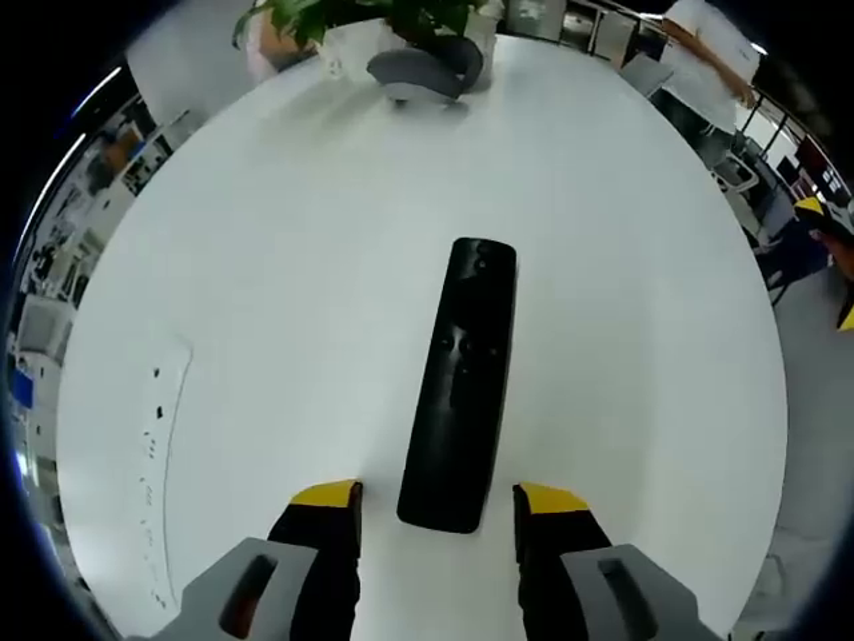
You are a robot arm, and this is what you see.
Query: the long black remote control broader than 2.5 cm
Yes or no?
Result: Yes
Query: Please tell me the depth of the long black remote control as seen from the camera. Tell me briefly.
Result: 13.4 cm from the camera.
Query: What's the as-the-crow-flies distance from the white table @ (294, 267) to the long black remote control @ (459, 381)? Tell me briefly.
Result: 13.8 cm
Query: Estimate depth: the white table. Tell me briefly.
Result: Around 17.3 cm.
